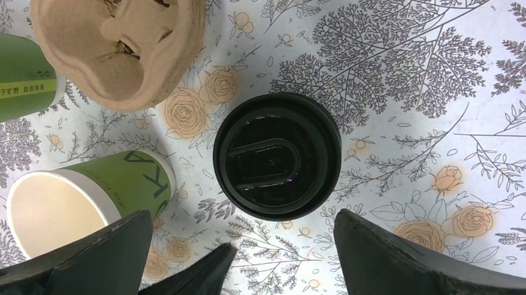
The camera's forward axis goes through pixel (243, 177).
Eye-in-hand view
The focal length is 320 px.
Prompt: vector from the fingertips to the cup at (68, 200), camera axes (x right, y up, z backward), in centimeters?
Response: (-11.1, 0.4, -5.4)

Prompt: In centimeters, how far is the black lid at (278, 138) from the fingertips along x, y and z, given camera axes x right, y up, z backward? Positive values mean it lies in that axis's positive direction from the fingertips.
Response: (2.3, 4.3, -5.8)

